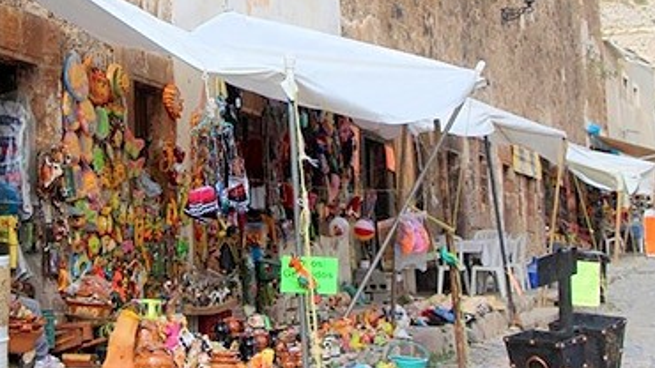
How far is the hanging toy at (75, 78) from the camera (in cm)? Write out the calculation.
Edges: (75, 50), (75, 100)
Real span ≈ 26.6 cm
Span in pixels = 100 - 50 = 50 px
Focal length ≈ 1160 px
Distance = focal length * real span / span in pixels = 1160 * 26.6 / 50 = 617.1 cm
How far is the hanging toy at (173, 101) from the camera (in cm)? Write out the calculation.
Edges: (167, 83), (178, 119)
Real span ≈ 23.4 cm
Span in pixels = sqrt((178 - 167)^2 + (119 - 83)^2) = 38 px
Distance = focal length * real span / span in pixels = 1160 * 23.4 / 38 = 714.3 cm
